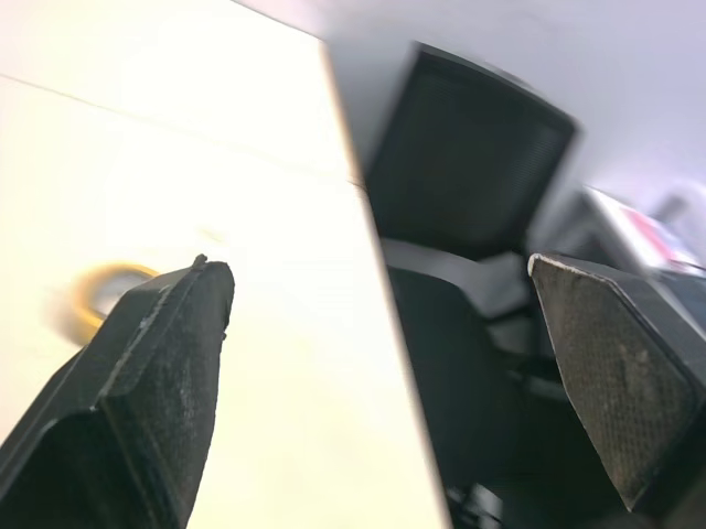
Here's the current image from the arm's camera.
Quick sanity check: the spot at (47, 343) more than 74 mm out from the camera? Yes.
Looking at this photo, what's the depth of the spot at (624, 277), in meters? The spot at (624, 277) sits about 0.08 m away.
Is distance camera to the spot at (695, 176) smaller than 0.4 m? No.
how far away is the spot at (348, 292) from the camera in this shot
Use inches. The depth is 12 in.
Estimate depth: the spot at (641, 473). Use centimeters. It's 6 cm away.
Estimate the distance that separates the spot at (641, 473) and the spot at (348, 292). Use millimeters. Estimated: 244 mm.
